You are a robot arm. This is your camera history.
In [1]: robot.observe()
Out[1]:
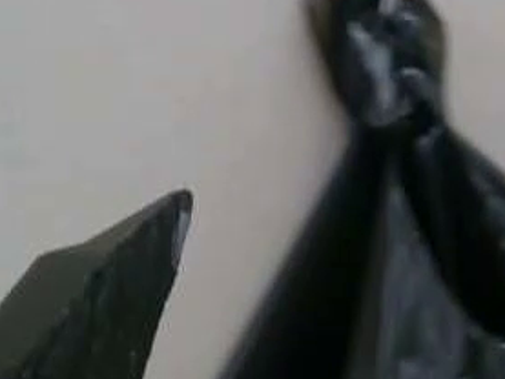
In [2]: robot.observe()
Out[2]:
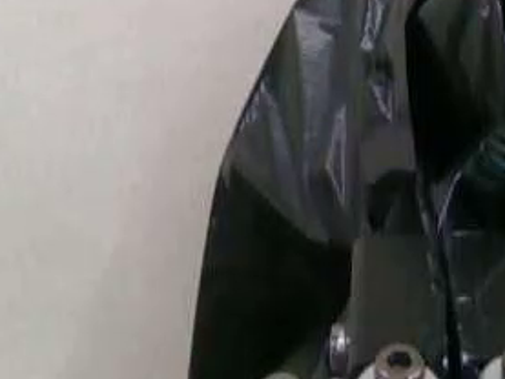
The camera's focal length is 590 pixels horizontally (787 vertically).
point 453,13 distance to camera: 13.2 centimeters
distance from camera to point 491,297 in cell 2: 10.4 centimeters
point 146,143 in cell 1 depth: 31.5 centimeters
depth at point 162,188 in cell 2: 31.7 centimeters
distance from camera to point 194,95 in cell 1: 31.8 centimeters
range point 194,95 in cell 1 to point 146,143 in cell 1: 3.0 centimeters
